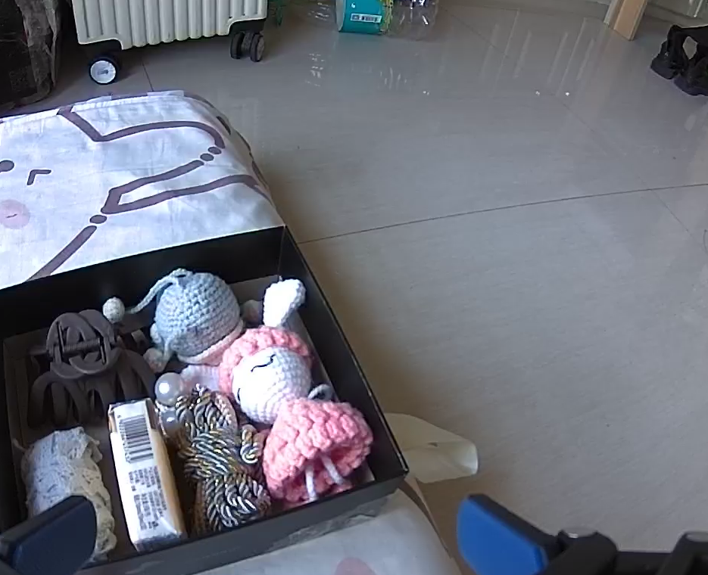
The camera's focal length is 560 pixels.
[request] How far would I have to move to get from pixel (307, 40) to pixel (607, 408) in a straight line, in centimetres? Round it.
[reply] Roughly 89 cm
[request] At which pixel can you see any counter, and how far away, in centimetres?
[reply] Not found
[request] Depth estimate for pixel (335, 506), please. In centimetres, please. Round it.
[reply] Roughly 26 cm
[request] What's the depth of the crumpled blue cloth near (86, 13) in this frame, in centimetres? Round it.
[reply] No crumpled blue cloth visible
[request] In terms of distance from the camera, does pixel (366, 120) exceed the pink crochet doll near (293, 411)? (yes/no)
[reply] Yes
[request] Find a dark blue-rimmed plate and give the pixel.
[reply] Dark blue-rimmed plate not found
